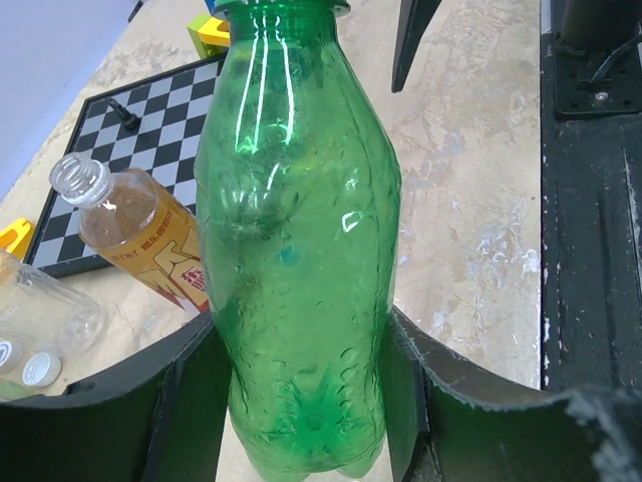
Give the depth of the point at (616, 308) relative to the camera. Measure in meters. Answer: 0.273 meters.
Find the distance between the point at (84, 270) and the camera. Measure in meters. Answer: 0.425 meters.
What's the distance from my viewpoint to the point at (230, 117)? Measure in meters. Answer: 0.086 meters.
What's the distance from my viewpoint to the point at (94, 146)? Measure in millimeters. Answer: 527 millimeters.
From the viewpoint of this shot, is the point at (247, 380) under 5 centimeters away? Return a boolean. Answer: False
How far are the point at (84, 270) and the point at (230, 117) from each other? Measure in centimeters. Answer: 42.1 centimeters.
